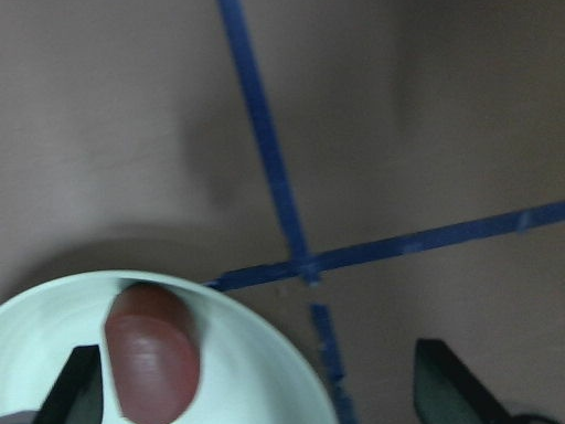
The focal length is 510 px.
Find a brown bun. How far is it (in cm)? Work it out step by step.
Pixel: (151, 353)
Endpoints: (110, 363), (199, 345)
Span in pixels = √((199 - 110)² + (363 - 345)²) = 91 px
Physical span ≈ 3.9 cm
Distance = focal length · physical span / span in pixels = 510 · 3.9 / 91 = 21.9 cm
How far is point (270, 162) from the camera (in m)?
0.226
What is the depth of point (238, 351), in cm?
24.6
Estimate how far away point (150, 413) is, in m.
0.222
